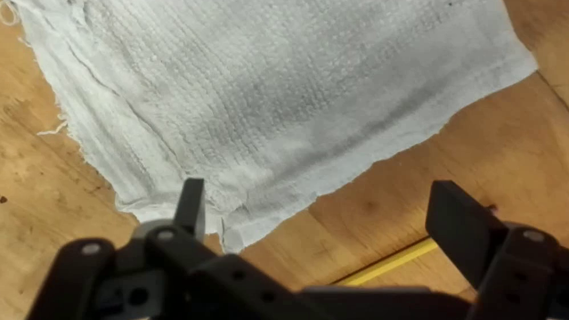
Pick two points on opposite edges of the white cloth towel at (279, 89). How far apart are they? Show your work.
Real span ≈ 26.9 cm
Edges: (53, 89), (498, 89)
Span in pixels = 498 - 53 = 445 px
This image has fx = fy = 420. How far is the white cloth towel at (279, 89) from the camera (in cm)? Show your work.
Distance from the camera = focal length × real span / span in pixels = 420 × 26.9 / 445 = 25.4 cm
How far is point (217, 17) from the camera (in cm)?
24.5
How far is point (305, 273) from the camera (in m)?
0.299
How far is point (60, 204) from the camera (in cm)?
30.1
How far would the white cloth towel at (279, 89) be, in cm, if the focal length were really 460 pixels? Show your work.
Distance from the camera = focal length × real span / span in pixels = 460 × 26.9 / 445 = 27.8 cm
